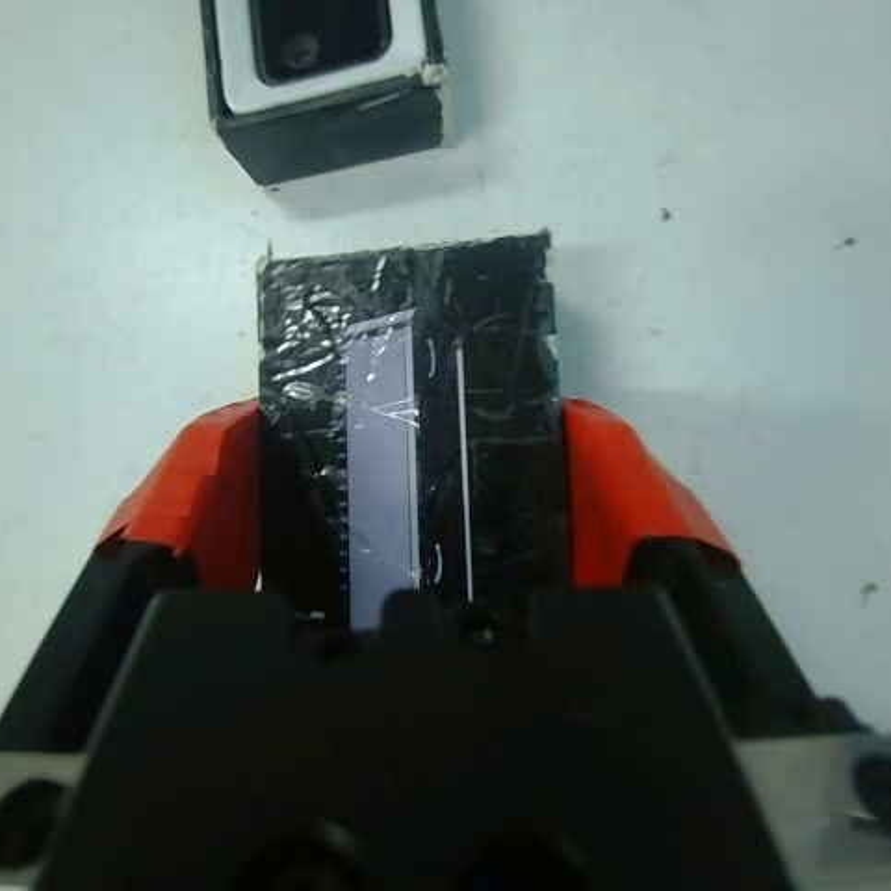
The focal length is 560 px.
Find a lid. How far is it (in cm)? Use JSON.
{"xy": [407, 355], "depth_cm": 10.6}
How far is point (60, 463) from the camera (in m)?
0.15
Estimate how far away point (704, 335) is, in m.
0.12
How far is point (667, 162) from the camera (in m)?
0.12
